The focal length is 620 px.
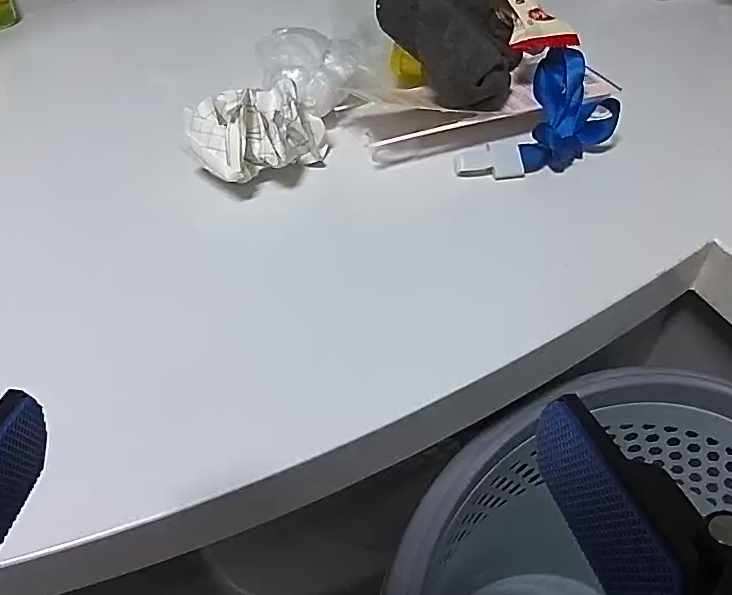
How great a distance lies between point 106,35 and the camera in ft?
1.55

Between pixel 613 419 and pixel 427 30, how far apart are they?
0.24 metres

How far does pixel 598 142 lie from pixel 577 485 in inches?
11.09

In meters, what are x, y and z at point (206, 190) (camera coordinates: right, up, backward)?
(-0.083, 0.055, -0.309)

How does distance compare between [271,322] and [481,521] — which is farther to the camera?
[481,521]

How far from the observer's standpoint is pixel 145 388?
22.0 cm

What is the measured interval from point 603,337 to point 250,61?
1.028ft

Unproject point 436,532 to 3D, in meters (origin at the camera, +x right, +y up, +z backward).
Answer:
(0.032, -0.102, -0.252)

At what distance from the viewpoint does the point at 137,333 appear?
0.783 ft

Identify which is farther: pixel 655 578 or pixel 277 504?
pixel 277 504

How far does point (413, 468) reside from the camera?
27.9 centimetres

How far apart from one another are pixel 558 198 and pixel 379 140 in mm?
108

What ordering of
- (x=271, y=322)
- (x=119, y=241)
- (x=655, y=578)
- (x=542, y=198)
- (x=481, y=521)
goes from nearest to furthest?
(x=655, y=578)
(x=271, y=322)
(x=119, y=241)
(x=542, y=198)
(x=481, y=521)

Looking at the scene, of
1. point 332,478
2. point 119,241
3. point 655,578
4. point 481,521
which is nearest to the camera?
point 655,578

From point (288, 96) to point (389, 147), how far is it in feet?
0.22

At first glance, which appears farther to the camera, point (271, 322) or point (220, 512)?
point (271, 322)

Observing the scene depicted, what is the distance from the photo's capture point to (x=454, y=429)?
249 mm

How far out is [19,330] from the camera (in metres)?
0.23

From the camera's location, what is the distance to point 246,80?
15.73 inches

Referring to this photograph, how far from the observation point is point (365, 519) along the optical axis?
11.49 inches

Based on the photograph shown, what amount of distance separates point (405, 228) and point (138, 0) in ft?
1.46

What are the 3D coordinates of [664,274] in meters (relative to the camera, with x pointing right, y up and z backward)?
(0.147, 0.008, -0.275)

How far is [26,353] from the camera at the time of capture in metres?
0.23
